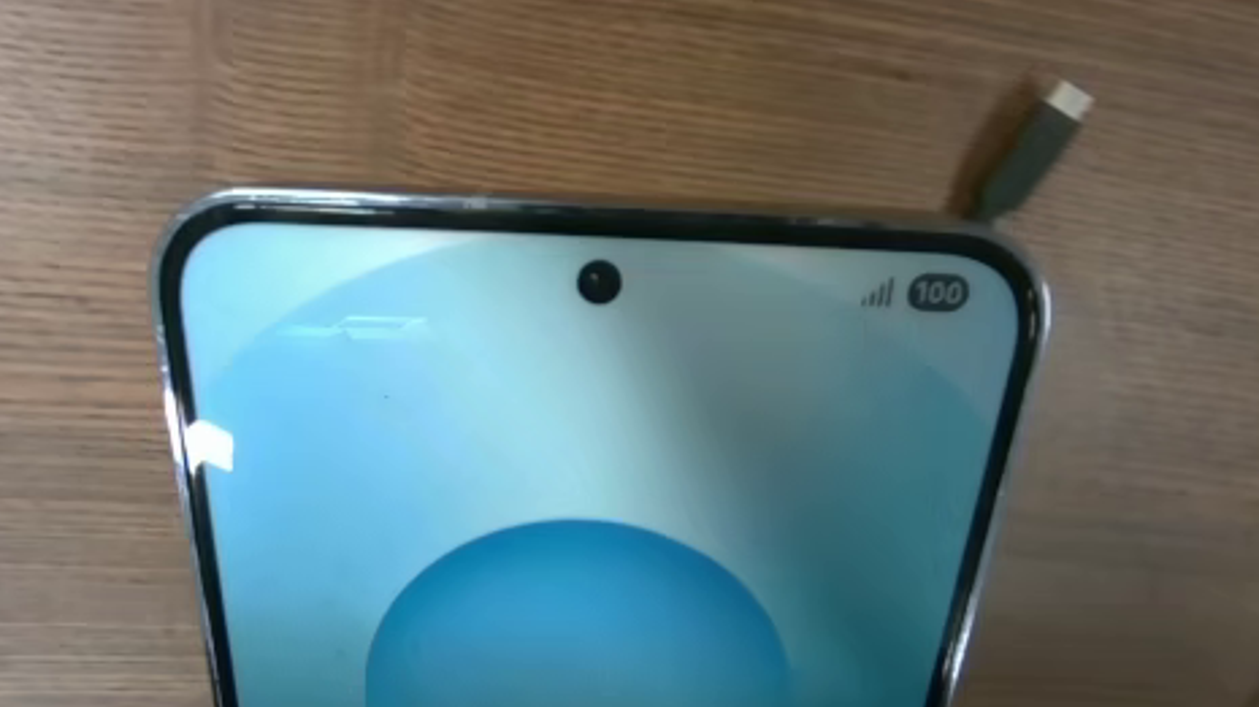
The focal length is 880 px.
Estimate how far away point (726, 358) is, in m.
0.07
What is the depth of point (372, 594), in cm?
7.8
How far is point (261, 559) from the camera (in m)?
0.08
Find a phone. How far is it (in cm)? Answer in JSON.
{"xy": [594, 440], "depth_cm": 7.2}
